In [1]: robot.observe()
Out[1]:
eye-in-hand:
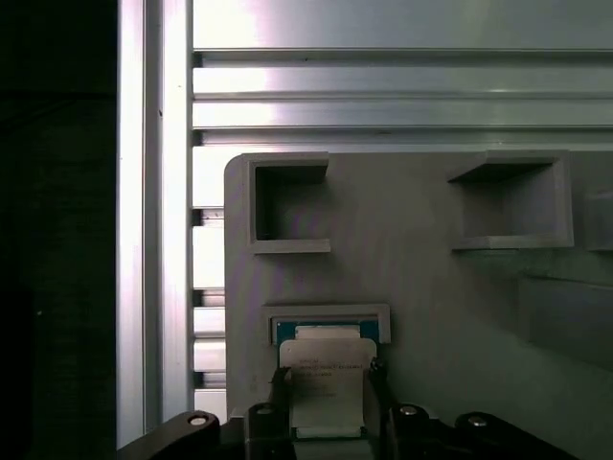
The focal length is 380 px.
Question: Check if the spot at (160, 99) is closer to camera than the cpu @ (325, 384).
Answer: no

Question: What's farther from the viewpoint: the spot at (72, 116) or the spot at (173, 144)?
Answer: spot at (72, 116)

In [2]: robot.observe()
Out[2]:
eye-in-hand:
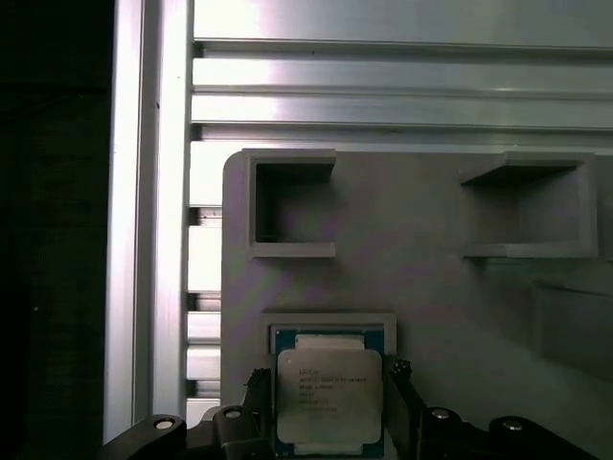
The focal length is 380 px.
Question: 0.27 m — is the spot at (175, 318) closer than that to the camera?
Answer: yes

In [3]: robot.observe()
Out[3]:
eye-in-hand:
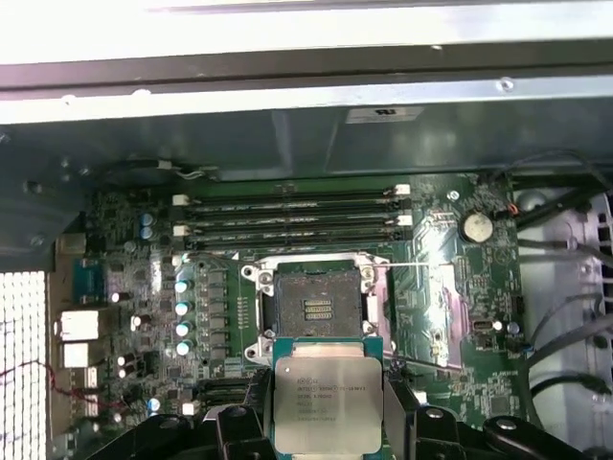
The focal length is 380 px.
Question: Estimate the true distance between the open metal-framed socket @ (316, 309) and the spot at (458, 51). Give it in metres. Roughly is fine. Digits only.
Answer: 0.18

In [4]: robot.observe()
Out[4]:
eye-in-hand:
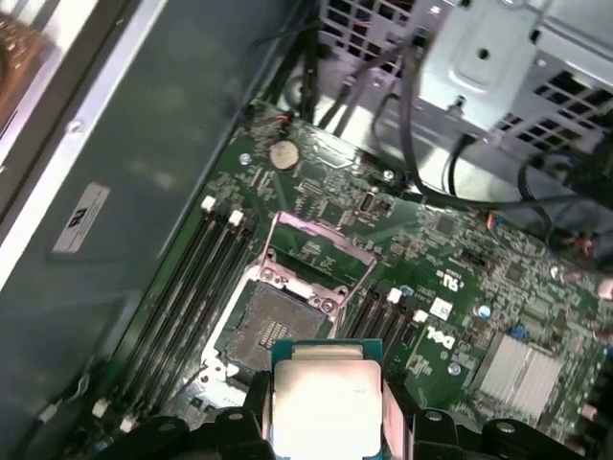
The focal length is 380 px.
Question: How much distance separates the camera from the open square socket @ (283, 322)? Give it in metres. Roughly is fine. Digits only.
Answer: 0.26

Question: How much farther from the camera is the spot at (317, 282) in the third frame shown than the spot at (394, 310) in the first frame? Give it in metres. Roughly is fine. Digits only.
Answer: 0.08

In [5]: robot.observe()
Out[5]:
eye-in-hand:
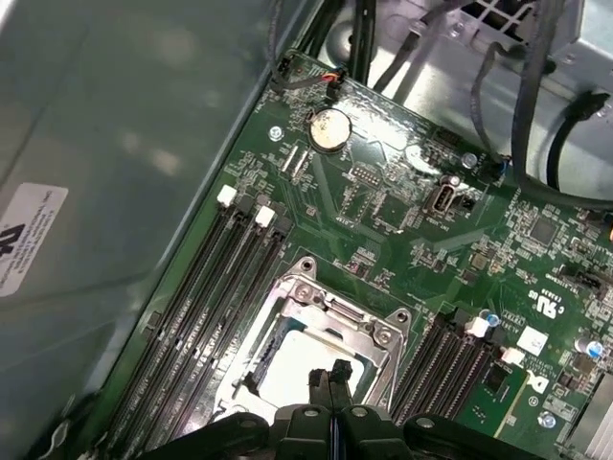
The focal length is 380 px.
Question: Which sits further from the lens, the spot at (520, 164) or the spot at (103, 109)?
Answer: spot at (520, 164)

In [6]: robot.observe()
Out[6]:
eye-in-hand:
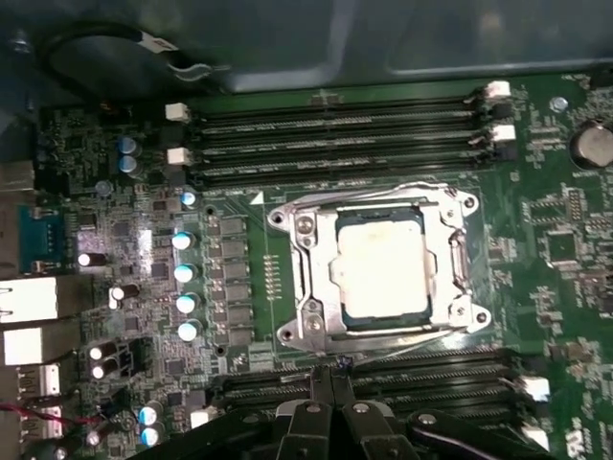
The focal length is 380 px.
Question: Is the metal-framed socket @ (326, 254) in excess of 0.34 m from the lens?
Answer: no

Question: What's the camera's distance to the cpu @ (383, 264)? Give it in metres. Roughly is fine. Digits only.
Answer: 0.18

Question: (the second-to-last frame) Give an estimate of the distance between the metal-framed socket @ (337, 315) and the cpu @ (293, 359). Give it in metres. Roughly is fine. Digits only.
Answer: 0.03

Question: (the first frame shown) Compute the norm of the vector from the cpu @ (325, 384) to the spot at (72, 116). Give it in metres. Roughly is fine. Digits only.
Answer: 1.14

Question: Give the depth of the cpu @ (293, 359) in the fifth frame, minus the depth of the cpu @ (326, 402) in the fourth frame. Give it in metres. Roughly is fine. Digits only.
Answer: 0.04

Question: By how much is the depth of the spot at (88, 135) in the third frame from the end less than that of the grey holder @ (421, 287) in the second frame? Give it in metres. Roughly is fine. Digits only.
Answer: 0.06

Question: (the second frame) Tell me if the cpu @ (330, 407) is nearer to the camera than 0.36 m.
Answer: yes

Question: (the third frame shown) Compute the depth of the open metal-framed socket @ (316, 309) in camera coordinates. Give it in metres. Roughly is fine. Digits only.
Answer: 0.26

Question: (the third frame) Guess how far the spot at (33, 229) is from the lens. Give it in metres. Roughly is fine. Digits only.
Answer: 0.19

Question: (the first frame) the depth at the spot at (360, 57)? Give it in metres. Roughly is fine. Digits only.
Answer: 0.19

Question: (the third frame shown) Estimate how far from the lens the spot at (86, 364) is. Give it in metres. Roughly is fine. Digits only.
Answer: 0.23

